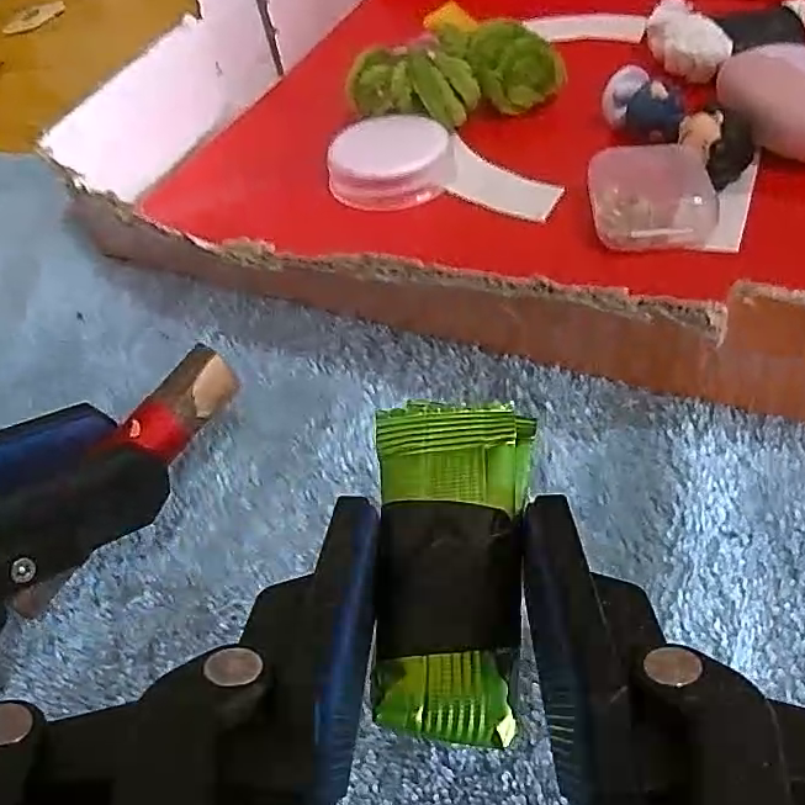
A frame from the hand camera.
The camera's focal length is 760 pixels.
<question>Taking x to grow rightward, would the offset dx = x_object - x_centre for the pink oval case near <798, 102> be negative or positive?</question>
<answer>positive</answer>
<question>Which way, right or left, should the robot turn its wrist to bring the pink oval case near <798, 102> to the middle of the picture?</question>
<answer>right</answer>
